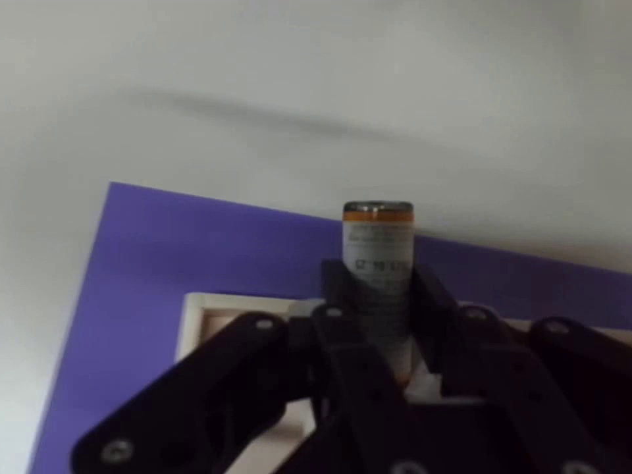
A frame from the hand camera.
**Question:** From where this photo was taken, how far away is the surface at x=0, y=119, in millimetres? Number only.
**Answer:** 239

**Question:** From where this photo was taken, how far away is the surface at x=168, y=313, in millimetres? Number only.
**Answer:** 229

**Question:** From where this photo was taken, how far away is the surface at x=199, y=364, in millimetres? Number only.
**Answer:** 103

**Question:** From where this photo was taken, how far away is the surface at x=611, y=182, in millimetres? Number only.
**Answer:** 298

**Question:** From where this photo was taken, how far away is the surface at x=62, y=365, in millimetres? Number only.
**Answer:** 214

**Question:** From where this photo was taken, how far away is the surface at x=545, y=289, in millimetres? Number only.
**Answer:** 270

